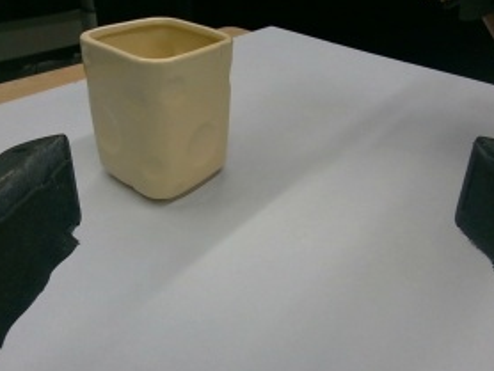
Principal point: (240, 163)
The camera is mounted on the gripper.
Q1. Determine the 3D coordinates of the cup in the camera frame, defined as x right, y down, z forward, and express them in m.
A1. -0.047, -0.058, 0.220

